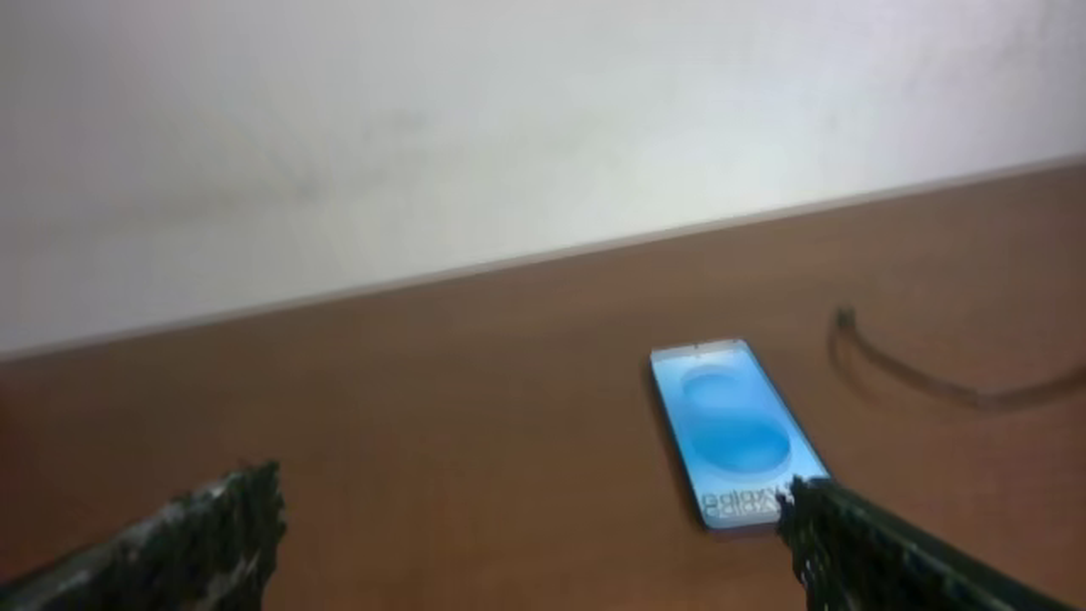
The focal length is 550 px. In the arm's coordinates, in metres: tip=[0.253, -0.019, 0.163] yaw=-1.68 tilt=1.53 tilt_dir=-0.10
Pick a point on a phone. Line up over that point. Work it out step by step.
Phone: pixel (744, 447)
Going straight down, the gripper lands: below the image
Gap right in the image ≈ 0.093 m
Gap up in the image ≈ 0.178 m
Image right, in the arm's axes = (cos(yaw), sin(yaw)) = (cos(-1.68), sin(-1.68)) = (-0.109, -0.994)
Image up, in the arm's axes = (-sin(yaw), cos(yaw)) = (0.994, -0.109)
Move = gap right × image right + gap up × image up = 0.093 × (-0.109, -0.994) + 0.178 × (0.994, -0.109) = (0.167, -0.112) m
New position = tip + move = (0.253, -0.019) + (0.167, -0.112) = (0.420, -0.131) m
Distance to move = √(0.167² + (-0.112)²) = 0.201 m
Already lined up (within 0.02 m)? 0.201 ≥ 0.02, so no
